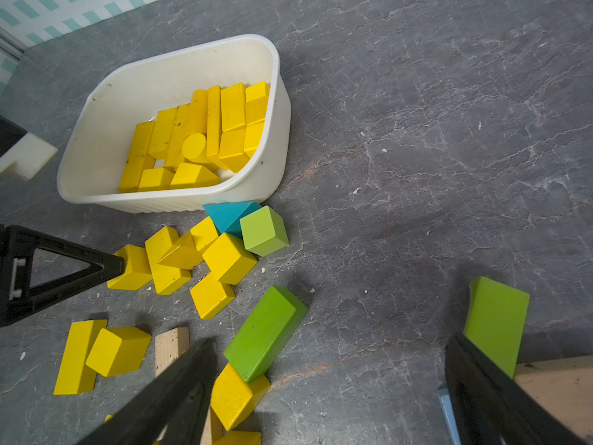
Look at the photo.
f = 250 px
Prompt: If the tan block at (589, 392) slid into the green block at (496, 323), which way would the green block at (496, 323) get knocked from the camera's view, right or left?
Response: left

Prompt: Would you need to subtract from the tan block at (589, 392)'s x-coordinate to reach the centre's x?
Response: yes

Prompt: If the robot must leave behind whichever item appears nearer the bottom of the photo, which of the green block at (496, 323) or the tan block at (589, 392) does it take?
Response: the green block

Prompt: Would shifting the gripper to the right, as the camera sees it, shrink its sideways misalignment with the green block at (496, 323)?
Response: yes

